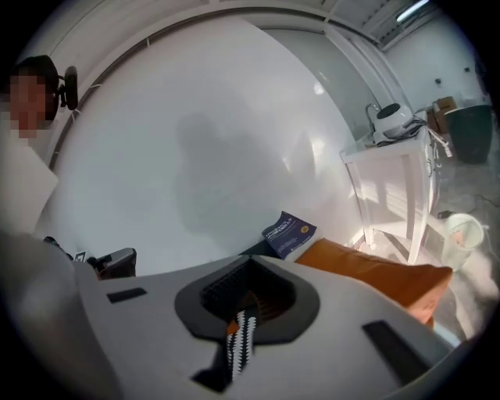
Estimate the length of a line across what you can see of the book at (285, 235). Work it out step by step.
Physical size: about 17.6 cm
Edge pixels: (272, 249), (302, 219)
Apparent size = sqrt((302 - 272)^2 + (249 - 219)^2) = 42 px
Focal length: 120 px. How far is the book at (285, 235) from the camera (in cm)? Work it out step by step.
Distance from the camera = focal length * physical size / apparent size = 120 * 17.6 / 42 = 50.3 cm
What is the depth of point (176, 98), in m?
0.497
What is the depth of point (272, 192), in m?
0.604
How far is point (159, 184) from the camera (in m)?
0.537
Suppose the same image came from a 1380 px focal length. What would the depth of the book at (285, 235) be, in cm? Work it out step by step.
Distance from the camera = focal length * physical size / apparent size = 1380 * 17.6 / 42 = 578.3 cm
